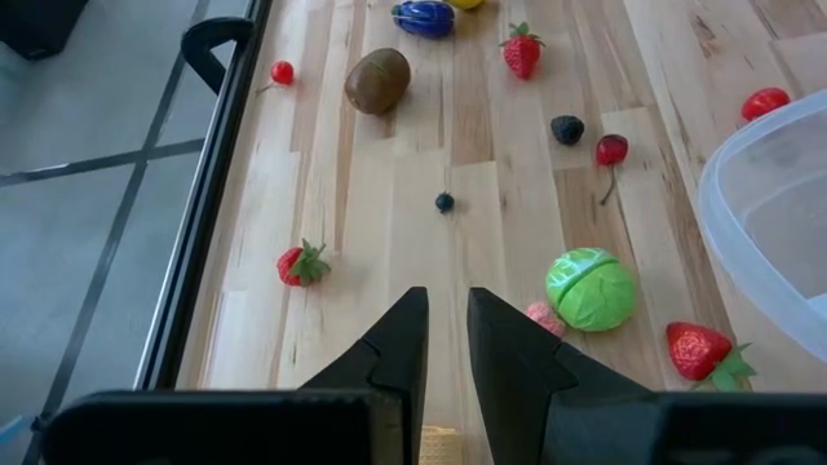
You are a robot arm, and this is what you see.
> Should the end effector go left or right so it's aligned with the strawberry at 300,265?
left
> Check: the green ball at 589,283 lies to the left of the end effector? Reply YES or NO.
NO.
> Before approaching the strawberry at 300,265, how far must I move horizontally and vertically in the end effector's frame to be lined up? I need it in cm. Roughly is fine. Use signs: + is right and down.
(-10, 8)
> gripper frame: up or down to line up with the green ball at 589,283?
down
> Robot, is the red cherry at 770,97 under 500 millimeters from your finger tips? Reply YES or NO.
YES.
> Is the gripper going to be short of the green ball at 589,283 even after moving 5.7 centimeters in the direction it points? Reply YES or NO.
YES.
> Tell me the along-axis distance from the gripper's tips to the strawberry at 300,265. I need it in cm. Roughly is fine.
20
